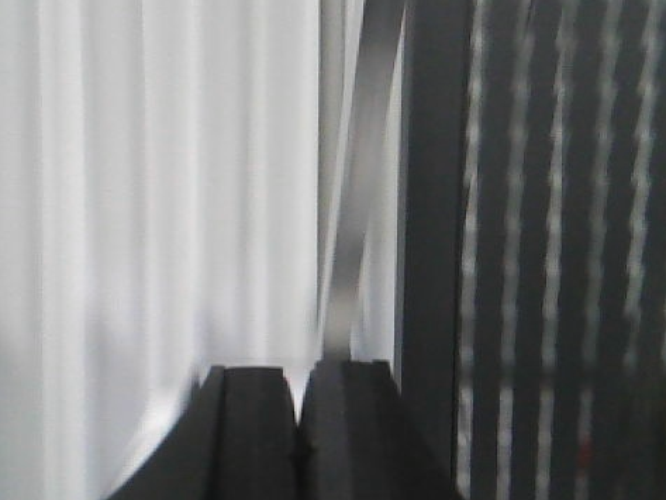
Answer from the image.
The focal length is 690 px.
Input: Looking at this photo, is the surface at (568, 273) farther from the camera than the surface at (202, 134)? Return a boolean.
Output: false
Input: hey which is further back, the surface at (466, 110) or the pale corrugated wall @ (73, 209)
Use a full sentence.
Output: Looking at the surface at (466, 110) and the pale corrugated wall @ (73, 209), the one further back is the pale corrugated wall @ (73, 209).
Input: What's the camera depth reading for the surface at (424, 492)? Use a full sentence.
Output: The camera is separated from the surface at (424, 492) by 83 mm.
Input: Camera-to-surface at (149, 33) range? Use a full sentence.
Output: The estimated depth of the surface at (149, 33) from the camera is 948 mm.
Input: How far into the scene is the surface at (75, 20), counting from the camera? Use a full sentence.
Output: The surface at (75, 20) sits 927 mm from the camera.
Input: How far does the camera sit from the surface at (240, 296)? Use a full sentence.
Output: The estimated depth of the surface at (240, 296) from the camera is 1014 mm.
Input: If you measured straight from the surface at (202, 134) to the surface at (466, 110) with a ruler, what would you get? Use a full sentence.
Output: From the surface at (202, 134) to the surface at (466, 110) it is 750 mm.
